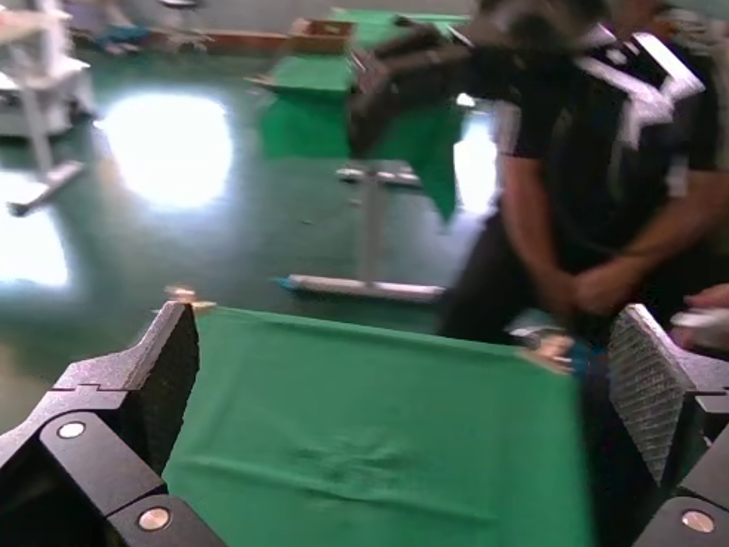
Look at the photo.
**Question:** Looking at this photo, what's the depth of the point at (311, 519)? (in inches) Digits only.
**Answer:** 25.7

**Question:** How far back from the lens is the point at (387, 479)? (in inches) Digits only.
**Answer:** 27.4

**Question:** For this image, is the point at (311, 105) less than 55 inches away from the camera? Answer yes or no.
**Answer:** no

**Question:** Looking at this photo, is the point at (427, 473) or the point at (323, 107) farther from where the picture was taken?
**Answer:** point at (323, 107)

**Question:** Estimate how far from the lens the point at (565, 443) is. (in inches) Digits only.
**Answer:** 29.5

